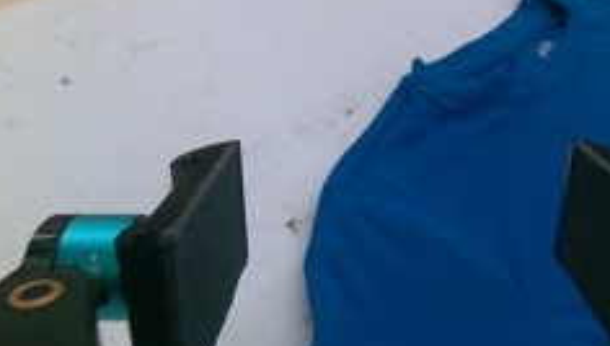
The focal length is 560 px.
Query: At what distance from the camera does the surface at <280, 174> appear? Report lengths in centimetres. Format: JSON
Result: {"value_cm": 25.8}
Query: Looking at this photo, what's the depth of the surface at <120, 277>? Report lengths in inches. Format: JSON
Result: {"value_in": 3.1}
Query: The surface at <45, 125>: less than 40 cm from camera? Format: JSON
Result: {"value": true}
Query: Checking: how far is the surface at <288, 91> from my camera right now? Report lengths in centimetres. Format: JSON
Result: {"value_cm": 29.8}
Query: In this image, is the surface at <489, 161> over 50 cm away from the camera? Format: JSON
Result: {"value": false}
